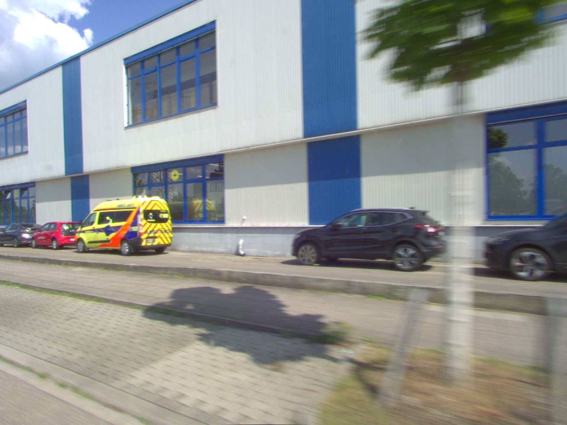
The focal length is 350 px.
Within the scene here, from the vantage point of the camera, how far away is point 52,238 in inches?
699

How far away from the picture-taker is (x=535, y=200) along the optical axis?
9639 mm

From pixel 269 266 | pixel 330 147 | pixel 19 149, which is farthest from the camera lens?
pixel 19 149

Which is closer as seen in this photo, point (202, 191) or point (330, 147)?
point (330, 147)

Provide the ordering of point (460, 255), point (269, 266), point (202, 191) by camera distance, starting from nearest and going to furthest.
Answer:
point (460, 255) < point (269, 266) < point (202, 191)

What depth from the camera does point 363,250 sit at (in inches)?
372

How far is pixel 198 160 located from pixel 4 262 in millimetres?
7959

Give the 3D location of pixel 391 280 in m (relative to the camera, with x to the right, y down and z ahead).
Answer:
(2.37, 1.43, 7.77)

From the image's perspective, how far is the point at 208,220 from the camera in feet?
49.9

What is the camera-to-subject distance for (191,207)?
55.4ft

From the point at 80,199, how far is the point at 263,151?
13.1 m

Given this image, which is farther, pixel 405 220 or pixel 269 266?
pixel 269 266

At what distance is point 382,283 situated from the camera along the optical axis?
7290 millimetres

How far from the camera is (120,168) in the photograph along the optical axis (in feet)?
58.1

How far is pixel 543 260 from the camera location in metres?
7.47

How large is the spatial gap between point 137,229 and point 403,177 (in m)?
10.2

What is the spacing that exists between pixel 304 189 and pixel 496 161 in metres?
5.89

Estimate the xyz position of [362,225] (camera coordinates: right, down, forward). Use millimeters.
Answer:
(2142, 349, 9606)

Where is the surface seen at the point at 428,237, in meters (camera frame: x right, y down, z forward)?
(3.56, 0.58, 8.76)

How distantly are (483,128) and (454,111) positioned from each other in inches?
347

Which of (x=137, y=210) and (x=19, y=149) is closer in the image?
(x=137, y=210)

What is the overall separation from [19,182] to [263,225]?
66.7 feet

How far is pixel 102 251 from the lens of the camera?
55.1 feet
